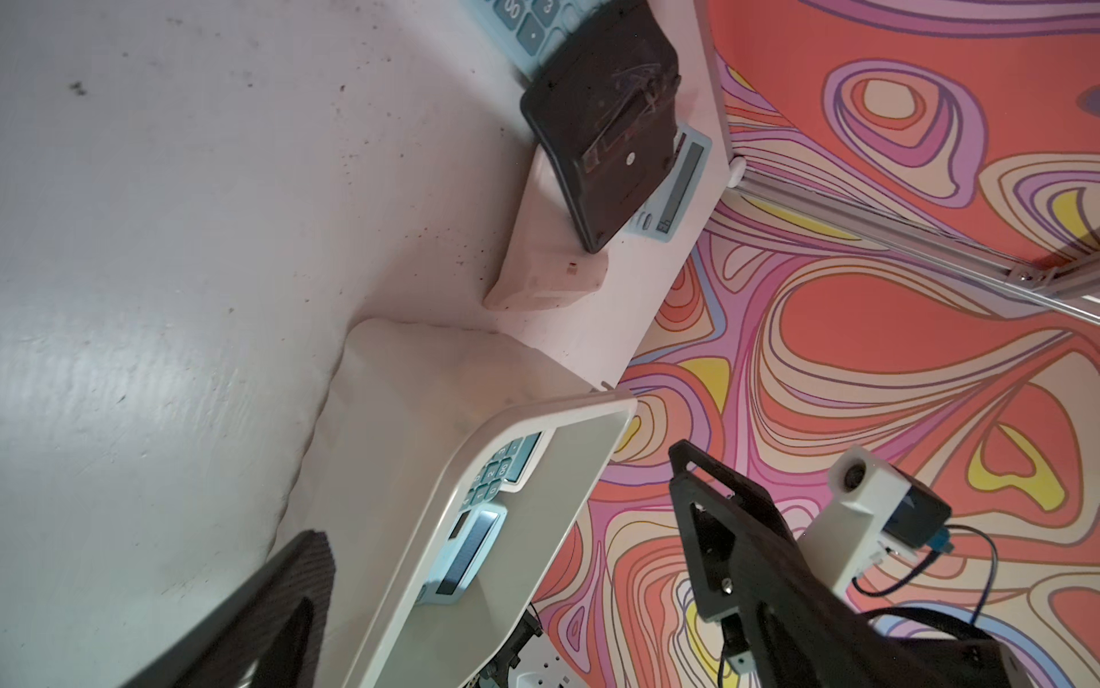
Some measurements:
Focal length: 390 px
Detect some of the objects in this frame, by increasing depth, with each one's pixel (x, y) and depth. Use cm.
- white plastic bin: [411, 415], 19.8 cm
- light blue calculator: [659, 218], 46.4 cm

